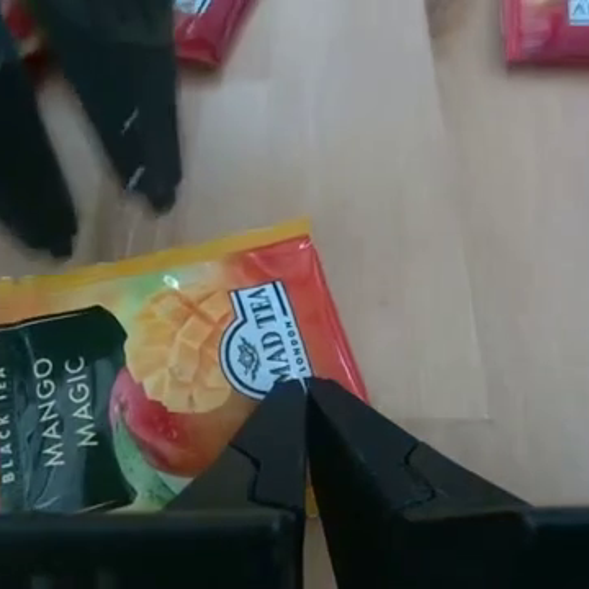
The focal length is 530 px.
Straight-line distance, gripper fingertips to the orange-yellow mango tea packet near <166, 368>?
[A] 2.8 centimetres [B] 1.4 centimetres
A
